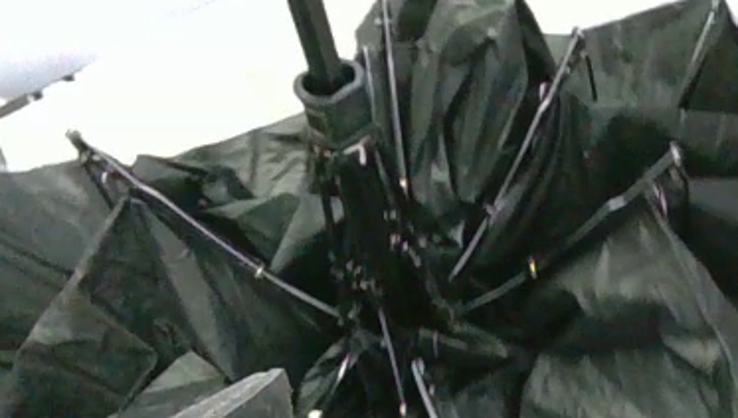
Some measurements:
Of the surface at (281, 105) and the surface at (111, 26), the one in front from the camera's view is the surface at (281, 105).
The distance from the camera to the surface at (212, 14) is 82.6cm.
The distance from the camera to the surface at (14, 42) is 84.2cm.
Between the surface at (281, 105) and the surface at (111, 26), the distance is 23.0cm.
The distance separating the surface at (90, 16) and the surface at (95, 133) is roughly 14.2cm.
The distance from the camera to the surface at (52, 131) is 78.1cm.
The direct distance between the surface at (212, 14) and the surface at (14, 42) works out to 16.9cm.
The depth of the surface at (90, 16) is 85.3cm.
